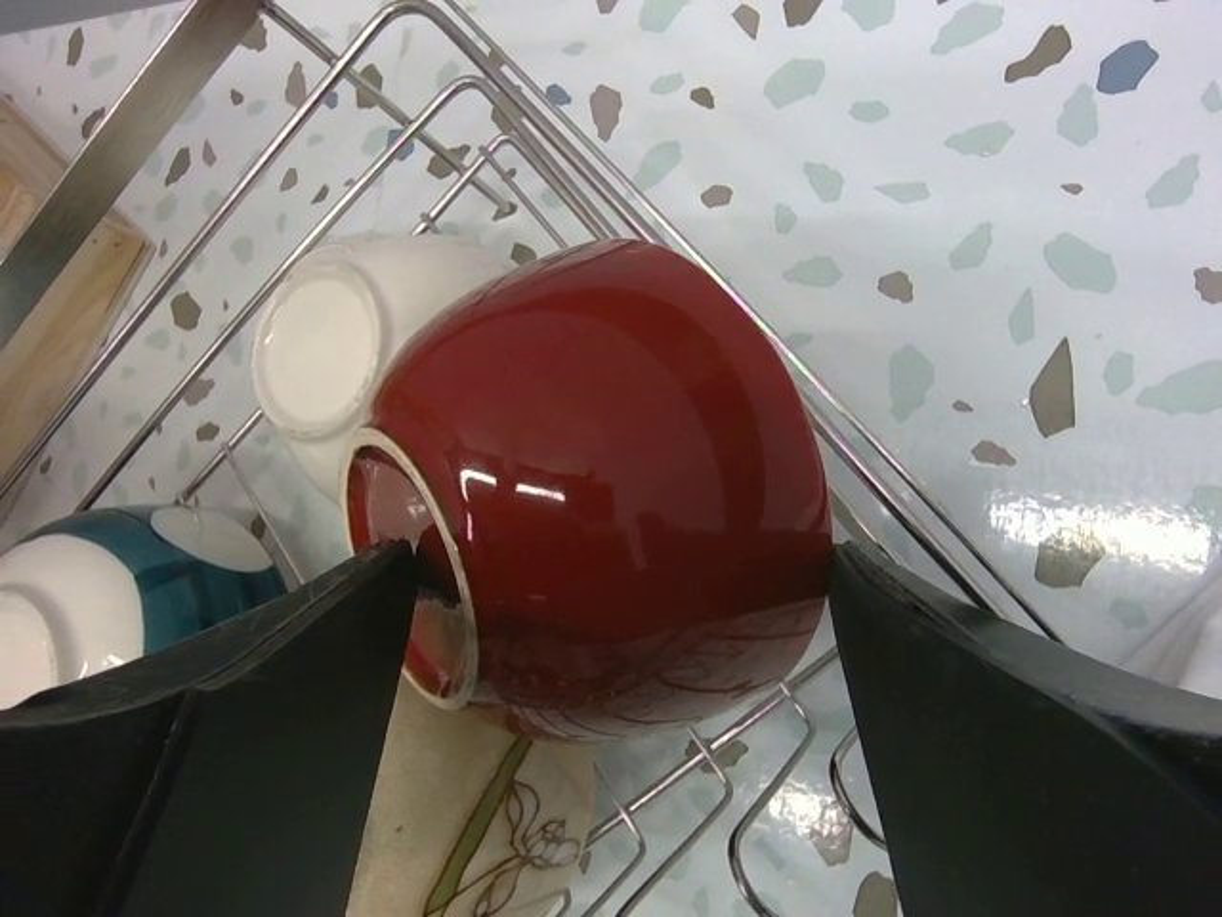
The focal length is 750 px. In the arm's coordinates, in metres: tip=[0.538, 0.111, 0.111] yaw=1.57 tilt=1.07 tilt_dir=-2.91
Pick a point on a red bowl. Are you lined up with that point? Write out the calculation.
Red bowl: at (587, 444)
Where the gripper would land, going straight down: (619, 560)
Error right in the image ≈ 0.006 m (measured parallel to the ground, though from here the point appears left of the landing spot)
Error up in the image ≈ 0.018 m
Image right, in the arm's axes = (cos(yaw), sin(yaw)) = (cos(1.57), sin(1.57)) = (0.001, 1.000)
Image up, in the arm's axes = (-sin(yaw), cos(yaw)) = (-1.000, 0.001)
Move = error right × image right + error up × image up = 0.006 × (0.001, 1.000) + 0.018 × (-1.000, 0.001) = (-0.018, 0.006) m
Goal = tip + move = (0.538, 0.111) + (-0.018, 0.006) = (0.520, 0.117) m
Length of the move = √((-0.018)² + 0.006²) = 0.019 m
Lined up (within 0.02 m)? 0.019 < 0.02, so yes
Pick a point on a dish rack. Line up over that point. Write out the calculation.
Dish rack: at (566, 186)
Where the gripper would land, going straight down: (619, 560)
Error right in the image ≈ -0.056 m
Error up in the image ≈ 0.134 m
Image right, in the arm's axes = (cos(yaw), sin(yaw)) = (cos(1.57), sin(1.57)) = (0.001, 1.000)
Image up, in the arm's axes = (-sin(yaw), cos(yaw)) = (-1.000, 0.001)
Move = error right × image right + error up × image up = -0.056 × (0.001, 1.000) + 0.134 × (-1.000, 0.001) = (-0.134, -0.056) m
Goal = tip + move = (0.538, 0.111) + (-0.134, -0.056) = (0.404, 0.055) m
Length of the move = √((-0.134)² + (-0.056)²) = 0.145 m
Lined up before moving (within 0.02 m)? 0.145 ≥ 0.02, so no
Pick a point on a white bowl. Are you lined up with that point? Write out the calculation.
White bowl: at (354, 300)
Where the gripper would land, going straight down: (619, 560)
Error right in the image ≈ -0.091 m
Error up in the image ≈ 0.075 m
Image right, in the arm's axes = (cos(yaw), sin(yaw)) = (cos(1.57), sin(1.57)) = (0.001, 1.000)
Image up, in the arm's axes = (-sin(yaw), cos(yaw)) = (-1.000, 0.001)
Move = error right × image right + error up × image up = -0.091 × (0.001, 1.000) + 0.075 × (-1.000, 0.001) = (-0.075, -0.091) m
Goal = tip + move = (0.538, 0.111) + (-0.075, -0.091) = (0.463, 0.020) m
Length of the move = √((-0.075)² + (-0.091)²) = 0.118 m
Lined up (within 0.02 m)? 0.118 ≥ 0.02, so no
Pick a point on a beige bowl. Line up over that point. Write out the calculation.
Beige bowl: at (482, 812)
Where the gripper would land, going straight down: (619, 560)
Error right in the image ≈ -0.045 m
Error up in the image ≈ -0.059 m
Image right, in the arm's axes = (cos(yaw), sin(yaw)) = (cos(1.57), sin(1.57)) = (0.001, 1.000)
Image up, in the arm's axes = (-sin(yaw), cos(yaw)) = (-1.000, 0.001)
Move = error right × image right + error up × image up = -0.045 × (0.001, 1.000) + (-0.059) × (-1.000, 0.001) = (0.059, -0.045) m
Goal = tip + move = (0.538, 0.111) + (0.059, -0.045) = (0.597, 0.066) m
Length of the move = √(0.059² + (-0.045)²) = 0.074 m
Lined up before moving (within 0.02 m)? 0.074 ≥ 0.02, so no
